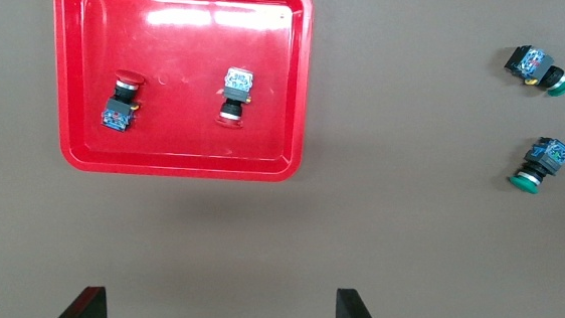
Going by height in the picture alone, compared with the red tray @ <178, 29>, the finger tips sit lower.
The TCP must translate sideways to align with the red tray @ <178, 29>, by 8.3 cm to the left.
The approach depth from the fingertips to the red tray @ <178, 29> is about 37.9 cm.
